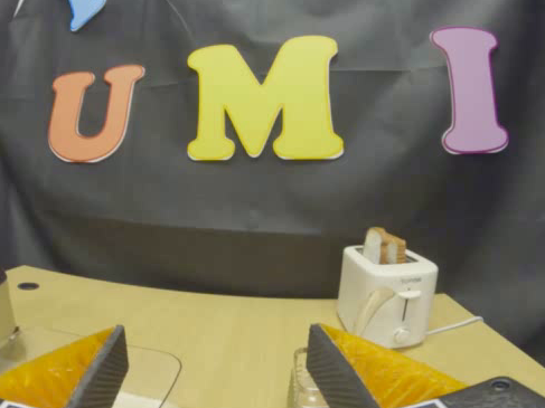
The distance between the lens and the surface at [158, 352] is 0.515 m.
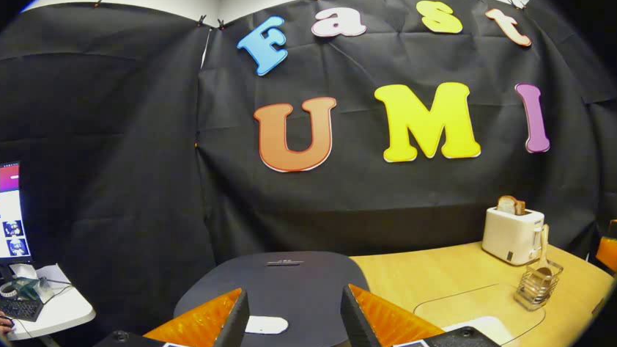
The distance between the lens and the surface at [294, 53] is 0.802 m.
